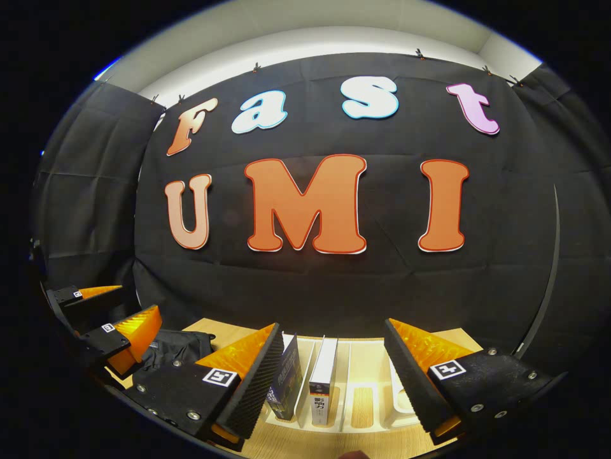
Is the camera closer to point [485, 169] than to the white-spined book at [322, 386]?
No.
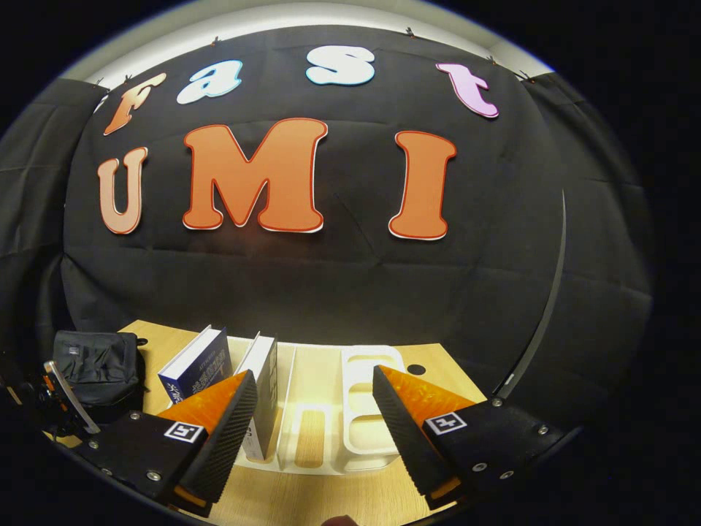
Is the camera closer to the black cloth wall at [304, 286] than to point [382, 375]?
No.
